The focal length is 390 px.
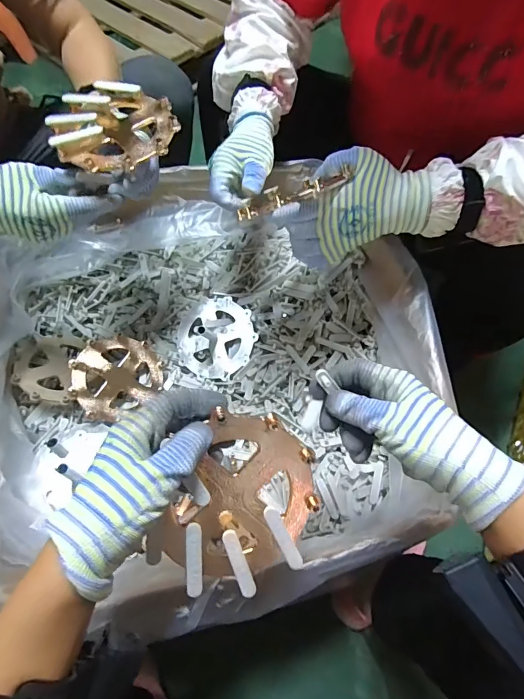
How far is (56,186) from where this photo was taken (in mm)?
448

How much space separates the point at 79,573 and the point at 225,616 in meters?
0.194

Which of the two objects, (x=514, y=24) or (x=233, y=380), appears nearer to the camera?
(x=514, y=24)

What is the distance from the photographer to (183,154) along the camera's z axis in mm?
718

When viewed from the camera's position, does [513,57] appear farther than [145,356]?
No

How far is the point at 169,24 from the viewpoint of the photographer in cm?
139.2

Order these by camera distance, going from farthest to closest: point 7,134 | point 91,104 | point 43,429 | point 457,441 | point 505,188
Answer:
point 7,134
point 43,429
point 91,104
point 505,188
point 457,441

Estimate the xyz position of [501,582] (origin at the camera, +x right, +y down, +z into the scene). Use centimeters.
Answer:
(15.5, 15.1, 25.4)

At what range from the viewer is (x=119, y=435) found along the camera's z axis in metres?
0.252

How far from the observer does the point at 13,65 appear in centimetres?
151.3

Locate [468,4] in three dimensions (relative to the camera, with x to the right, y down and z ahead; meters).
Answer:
(0.225, -0.376, 0.435)

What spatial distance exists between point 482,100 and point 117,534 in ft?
1.904

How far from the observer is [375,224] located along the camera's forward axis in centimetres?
43.2

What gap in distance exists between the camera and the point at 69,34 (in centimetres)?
61.3

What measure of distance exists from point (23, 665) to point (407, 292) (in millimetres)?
510

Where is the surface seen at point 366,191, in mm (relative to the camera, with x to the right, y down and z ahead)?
(107, -162, 407)

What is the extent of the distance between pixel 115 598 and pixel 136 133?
0.475m

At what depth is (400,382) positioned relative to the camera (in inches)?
12.21

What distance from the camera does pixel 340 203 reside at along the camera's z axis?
0.408 m

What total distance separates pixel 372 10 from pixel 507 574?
617 mm

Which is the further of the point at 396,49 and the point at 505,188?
the point at 396,49

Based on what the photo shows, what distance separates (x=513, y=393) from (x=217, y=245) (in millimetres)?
678

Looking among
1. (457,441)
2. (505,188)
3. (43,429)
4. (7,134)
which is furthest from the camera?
(7,134)
